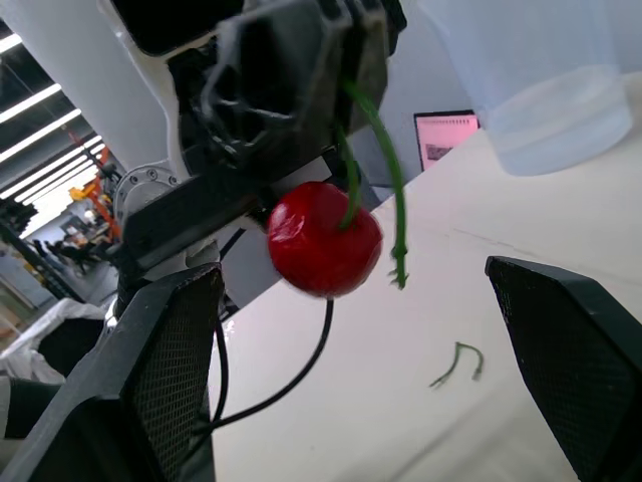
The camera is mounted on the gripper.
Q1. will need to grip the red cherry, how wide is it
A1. The red cherry: about 2.6 centimeters.

